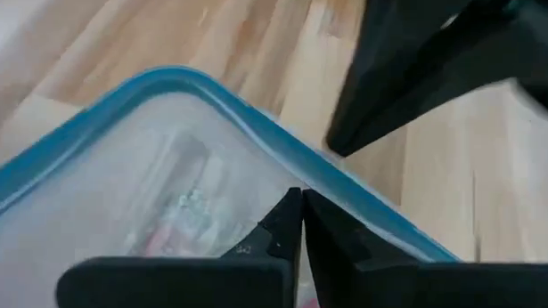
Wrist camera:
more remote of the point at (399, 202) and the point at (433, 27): the point at (399, 202)
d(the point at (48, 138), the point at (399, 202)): 207 millimetres
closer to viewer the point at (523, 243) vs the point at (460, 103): the point at (523, 243)
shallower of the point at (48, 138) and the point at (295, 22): the point at (48, 138)
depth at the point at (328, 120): 182 millimetres
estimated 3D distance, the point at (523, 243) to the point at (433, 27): 154 millimetres
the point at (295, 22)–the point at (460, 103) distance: 130 millimetres
